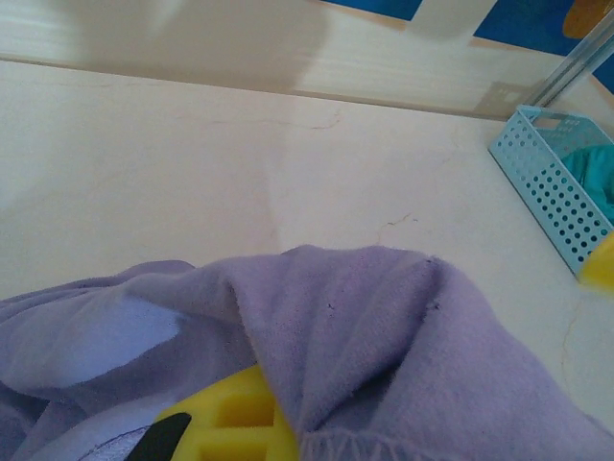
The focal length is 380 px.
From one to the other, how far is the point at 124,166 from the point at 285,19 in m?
0.27

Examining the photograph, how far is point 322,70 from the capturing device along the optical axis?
1.791 ft

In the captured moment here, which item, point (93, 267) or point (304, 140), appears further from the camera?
point (304, 140)

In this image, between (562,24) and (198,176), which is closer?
(198,176)

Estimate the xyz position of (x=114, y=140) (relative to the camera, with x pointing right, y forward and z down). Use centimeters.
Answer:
(-20.2, 39.2, -9.3)

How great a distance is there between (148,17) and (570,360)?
62.5 cm

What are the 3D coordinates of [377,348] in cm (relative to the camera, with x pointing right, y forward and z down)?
(1.2, 6.3, 2.0)

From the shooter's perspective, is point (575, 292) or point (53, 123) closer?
point (53, 123)

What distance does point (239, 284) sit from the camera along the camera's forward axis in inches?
3.56

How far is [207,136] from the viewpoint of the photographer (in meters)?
0.44

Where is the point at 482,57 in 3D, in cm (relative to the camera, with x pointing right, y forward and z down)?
(29.0, 62.2, -28.7)

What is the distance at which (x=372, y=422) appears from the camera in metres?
0.06

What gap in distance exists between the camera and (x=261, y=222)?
40.0 cm

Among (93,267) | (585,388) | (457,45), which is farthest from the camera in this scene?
(457,45)

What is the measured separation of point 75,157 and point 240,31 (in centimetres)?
24.4

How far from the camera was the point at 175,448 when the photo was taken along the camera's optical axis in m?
0.06

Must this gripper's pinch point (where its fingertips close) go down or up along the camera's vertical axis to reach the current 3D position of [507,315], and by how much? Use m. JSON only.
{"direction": "down", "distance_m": 0.067}

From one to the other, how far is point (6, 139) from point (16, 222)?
3.78 inches

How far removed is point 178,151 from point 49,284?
187mm

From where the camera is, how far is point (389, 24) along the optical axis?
20.31 inches

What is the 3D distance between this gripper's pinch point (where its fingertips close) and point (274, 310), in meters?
0.02

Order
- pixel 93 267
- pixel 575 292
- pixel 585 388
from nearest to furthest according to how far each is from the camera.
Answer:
pixel 93 267
pixel 585 388
pixel 575 292

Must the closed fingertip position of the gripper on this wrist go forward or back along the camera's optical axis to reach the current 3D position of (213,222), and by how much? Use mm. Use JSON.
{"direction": "forward", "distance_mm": 286}

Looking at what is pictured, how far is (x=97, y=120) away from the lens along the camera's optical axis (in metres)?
0.40

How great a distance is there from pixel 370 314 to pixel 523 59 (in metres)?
0.77

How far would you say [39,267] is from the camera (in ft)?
0.98

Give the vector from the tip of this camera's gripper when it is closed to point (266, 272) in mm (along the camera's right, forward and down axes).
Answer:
(-12, 1, -24)
